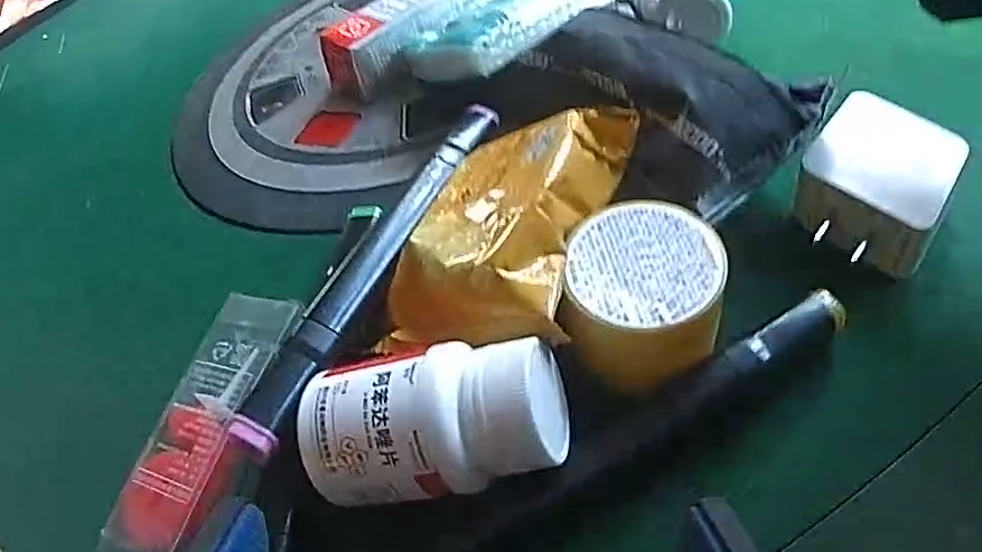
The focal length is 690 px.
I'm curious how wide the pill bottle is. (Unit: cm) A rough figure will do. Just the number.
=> 3
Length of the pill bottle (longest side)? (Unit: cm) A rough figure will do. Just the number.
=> 6
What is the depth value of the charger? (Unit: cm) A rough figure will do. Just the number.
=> 17
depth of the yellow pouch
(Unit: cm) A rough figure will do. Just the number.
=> 17
